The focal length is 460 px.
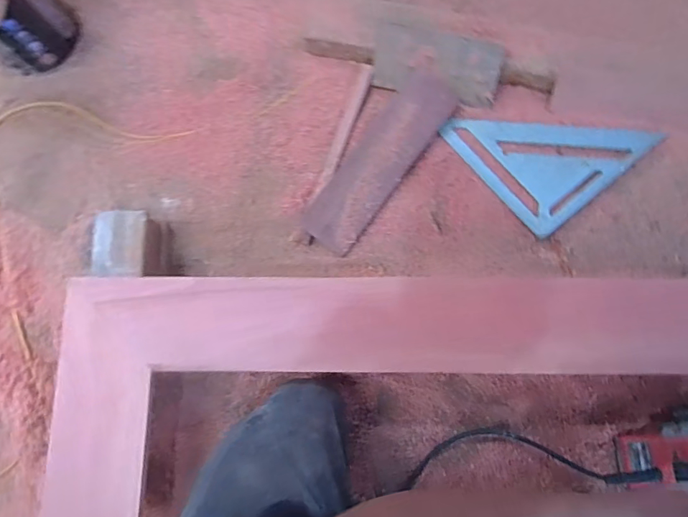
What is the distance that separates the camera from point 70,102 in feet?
3.093

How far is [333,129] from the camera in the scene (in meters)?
0.856

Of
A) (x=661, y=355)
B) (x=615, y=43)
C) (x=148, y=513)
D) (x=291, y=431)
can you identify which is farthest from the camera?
(x=615, y=43)

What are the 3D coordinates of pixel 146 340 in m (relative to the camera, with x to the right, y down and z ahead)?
(-0.271, 0.118, 0.683)

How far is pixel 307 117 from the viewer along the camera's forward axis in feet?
2.838

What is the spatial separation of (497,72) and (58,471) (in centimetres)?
90.6

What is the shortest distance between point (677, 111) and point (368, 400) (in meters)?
0.725

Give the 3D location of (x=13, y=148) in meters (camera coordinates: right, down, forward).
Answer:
(-0.585, -0.192, 0.931)

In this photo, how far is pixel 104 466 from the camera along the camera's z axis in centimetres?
66.4

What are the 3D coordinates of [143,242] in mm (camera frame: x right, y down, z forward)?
(-304, -20, 769)

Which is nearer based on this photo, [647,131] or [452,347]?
[452,347]

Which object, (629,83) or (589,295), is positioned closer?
(589,295)

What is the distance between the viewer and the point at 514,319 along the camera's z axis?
628 mm

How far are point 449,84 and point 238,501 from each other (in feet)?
2.355

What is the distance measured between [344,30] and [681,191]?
659 millimetres

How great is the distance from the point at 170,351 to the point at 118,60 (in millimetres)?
592

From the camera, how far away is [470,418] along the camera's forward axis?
70.6 centimetres

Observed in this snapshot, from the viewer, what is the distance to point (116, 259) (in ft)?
2.491

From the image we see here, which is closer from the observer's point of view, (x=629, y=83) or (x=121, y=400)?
(x=121, y=400)

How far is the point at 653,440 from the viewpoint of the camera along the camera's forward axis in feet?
2.033

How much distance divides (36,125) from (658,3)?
118.4 centimetres

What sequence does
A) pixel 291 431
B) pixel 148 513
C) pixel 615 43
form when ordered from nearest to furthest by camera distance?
pixel 291 431, pixel 148 513, pixel 615 43

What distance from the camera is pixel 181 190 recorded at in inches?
34.05
